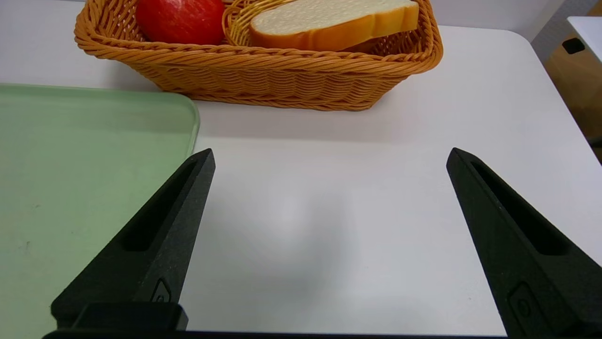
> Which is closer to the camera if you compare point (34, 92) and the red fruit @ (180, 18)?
The red fruit @ (180, 18)
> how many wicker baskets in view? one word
One
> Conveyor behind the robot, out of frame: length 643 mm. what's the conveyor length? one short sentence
The conveyor is 643 mm long.
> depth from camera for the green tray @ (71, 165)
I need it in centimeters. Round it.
Around 27 centimetres
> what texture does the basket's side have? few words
Woven, wicker-like strands
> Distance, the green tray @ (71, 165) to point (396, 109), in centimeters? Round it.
Around 32 centimetres
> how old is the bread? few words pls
Can't tell from the photo
